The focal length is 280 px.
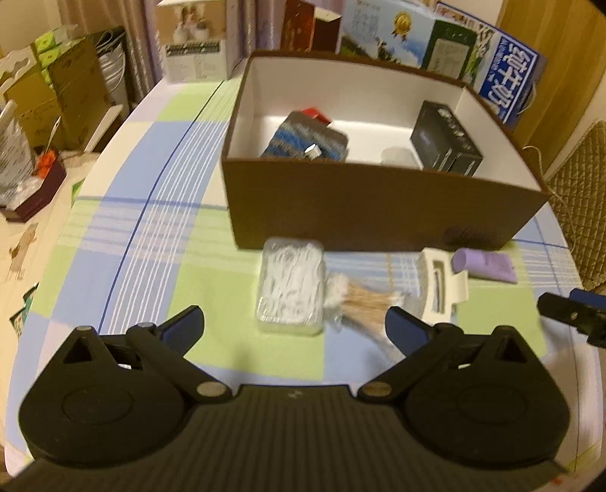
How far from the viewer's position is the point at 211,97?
44.8 cm

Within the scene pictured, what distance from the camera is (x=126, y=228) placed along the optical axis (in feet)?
0.948

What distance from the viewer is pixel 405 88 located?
0.362 metres

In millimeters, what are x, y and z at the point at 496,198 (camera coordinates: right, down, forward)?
(193, -40, 217)

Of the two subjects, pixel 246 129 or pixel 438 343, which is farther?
pixel 246 129

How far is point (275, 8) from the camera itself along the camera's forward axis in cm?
98.7

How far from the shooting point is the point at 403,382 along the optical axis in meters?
0.062

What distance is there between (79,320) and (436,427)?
0.311 meters

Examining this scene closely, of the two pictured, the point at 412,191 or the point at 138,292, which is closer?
the point at 412,191

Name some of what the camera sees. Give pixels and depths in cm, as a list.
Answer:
- brown box [379, 204]: 22.8 cm

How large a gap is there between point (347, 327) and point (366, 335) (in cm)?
1.9

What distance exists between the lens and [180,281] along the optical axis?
0.260m

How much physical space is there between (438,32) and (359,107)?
0.198 meters

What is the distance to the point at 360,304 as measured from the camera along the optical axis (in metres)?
0.239

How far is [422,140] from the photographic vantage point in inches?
14.48

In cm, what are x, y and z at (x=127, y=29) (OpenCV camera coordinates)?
(-85.5, -107.3, 93.3)

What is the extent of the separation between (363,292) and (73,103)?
115.9 cm

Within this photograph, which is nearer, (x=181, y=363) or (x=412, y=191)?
(x=181, y=363)
